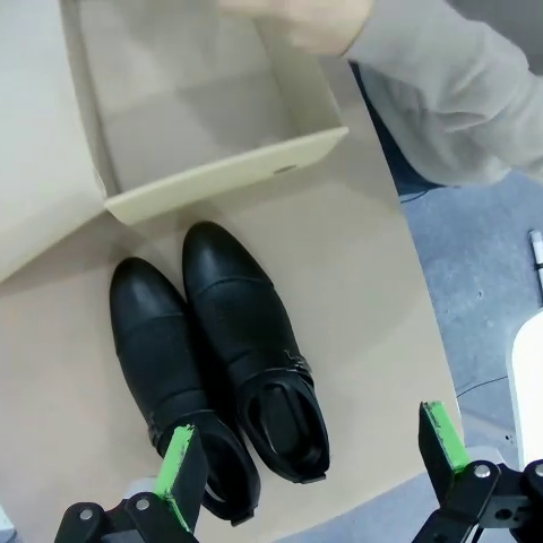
Along the camera's viewing axis, the box seen at 137,110 is 40 centimeters out.
In the real world, the longest dimension of the shoe seen at 235,302 is about 26 centimeters.
